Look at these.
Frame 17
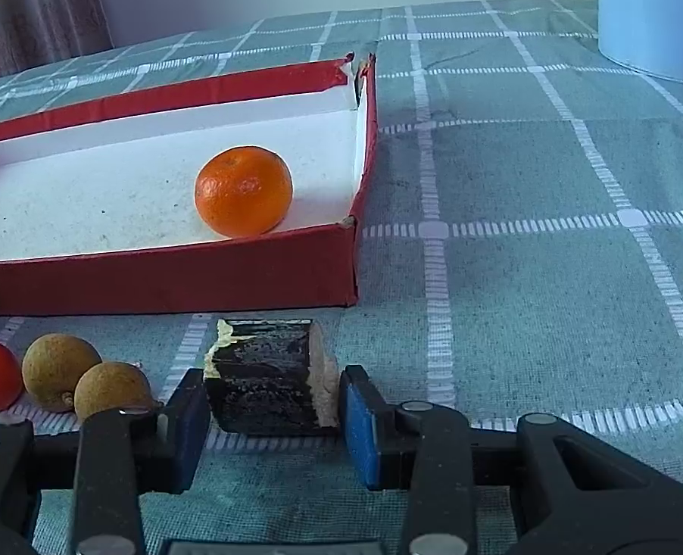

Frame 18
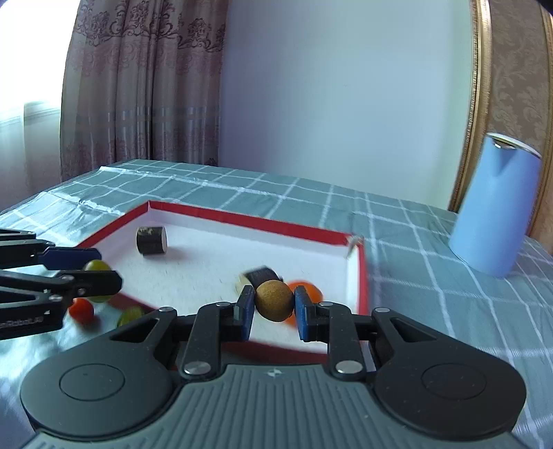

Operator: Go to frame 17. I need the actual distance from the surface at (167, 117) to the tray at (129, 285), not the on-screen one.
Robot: I get 19.1cm.
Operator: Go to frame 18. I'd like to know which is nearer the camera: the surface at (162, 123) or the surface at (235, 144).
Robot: That's the surface at (162, 123).
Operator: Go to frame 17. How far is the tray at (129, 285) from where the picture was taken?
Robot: It's 20.3cm away.
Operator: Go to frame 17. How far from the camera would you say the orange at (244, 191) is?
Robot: About 23.5cm from the camera.
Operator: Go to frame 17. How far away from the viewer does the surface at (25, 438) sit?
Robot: Somewhere near 7.8cm.
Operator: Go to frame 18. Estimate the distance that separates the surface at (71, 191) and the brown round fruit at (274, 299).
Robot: Around 61.5cm, point to point.
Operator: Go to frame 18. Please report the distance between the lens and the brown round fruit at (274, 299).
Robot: The depth is 13.1cm.
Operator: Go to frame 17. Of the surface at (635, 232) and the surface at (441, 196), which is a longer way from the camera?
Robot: I think the surface at (441, 196).
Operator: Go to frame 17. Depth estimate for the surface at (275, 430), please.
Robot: About 14.2cm.
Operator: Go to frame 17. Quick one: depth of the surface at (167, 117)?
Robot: About 35.5cm from the camera.
